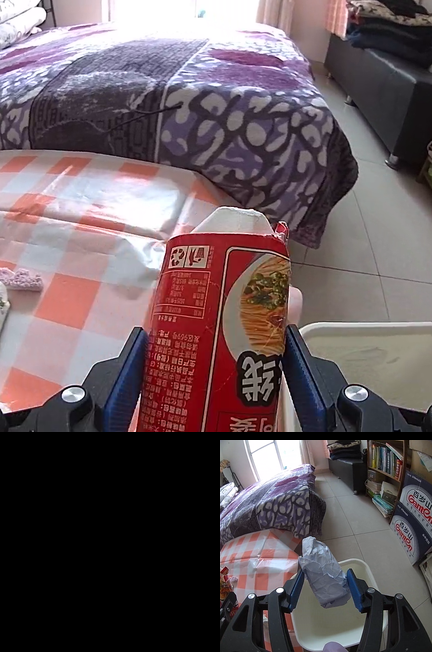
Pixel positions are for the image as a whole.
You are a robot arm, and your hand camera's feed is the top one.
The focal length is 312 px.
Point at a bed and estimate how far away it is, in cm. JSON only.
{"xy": [121, 90], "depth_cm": 44.9}
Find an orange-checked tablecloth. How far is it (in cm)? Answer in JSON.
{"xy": [60, 247], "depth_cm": 31.7}
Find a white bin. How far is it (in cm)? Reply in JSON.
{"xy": [378, 343], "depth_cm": 30.1}
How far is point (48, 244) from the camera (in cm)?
31.9
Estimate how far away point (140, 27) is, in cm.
107.1
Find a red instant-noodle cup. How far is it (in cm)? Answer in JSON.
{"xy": [221, 353], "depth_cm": 9.4}
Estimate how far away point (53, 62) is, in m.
0.606
